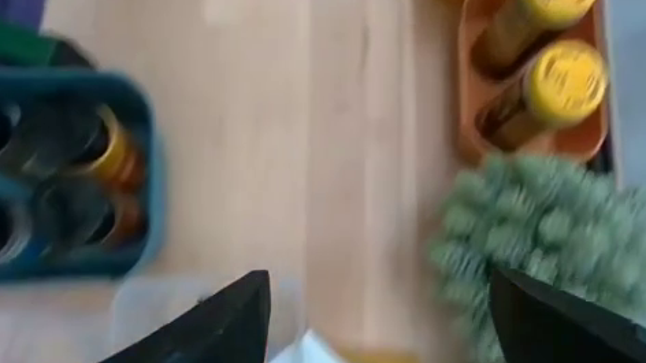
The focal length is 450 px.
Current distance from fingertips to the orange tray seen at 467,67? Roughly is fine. 308 mm.
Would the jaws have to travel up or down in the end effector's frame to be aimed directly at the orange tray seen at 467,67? Up.
